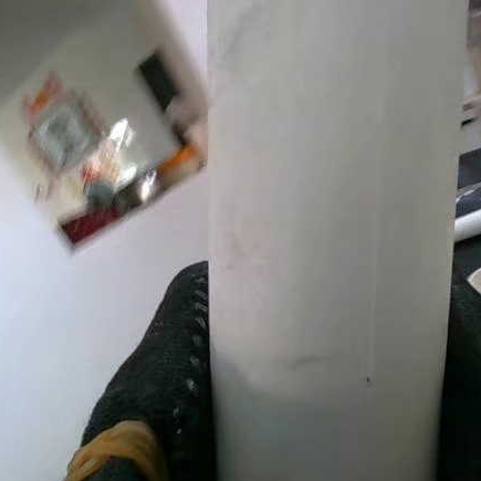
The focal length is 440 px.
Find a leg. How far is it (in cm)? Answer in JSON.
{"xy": [337, 222], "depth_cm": 5.4}
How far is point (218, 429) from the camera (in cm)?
6.5
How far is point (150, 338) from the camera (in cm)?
6.6
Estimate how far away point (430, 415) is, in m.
0.063
